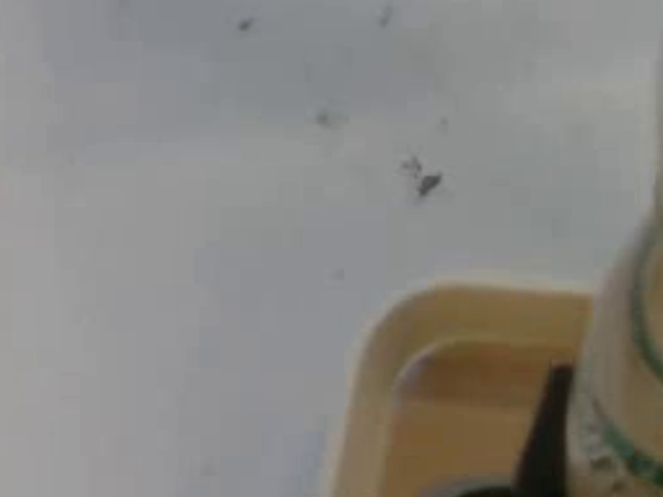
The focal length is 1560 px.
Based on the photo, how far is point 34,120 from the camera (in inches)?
14.41

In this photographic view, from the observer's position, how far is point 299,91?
1.161 ft

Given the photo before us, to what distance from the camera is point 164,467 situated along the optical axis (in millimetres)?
323

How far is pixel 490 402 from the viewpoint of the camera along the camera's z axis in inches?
12.37

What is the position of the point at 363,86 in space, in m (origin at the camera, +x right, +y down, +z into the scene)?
(0.007, -0.036, 0.351)

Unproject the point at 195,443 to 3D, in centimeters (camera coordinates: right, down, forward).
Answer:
(-2.7, 3.9, 32.4)

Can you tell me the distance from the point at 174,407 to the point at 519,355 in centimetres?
7.1

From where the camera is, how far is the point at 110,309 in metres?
0.341

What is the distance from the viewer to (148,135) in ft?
1.173

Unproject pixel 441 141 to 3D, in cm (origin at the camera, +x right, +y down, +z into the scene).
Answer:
(2.4, -2.3, 34.1)

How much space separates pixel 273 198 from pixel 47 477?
0.073 metres

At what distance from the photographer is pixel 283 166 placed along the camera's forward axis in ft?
1.138

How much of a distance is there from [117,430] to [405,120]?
89 millimetres

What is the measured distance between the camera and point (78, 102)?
36.6cm

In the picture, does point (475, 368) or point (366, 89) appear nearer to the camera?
point (475, 368)

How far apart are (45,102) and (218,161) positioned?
0.151 feet

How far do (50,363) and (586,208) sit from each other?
0.117 metres

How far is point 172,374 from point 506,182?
0.263ft

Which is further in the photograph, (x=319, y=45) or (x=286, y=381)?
(x=319, y=45)

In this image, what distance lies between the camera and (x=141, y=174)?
13.93 inches
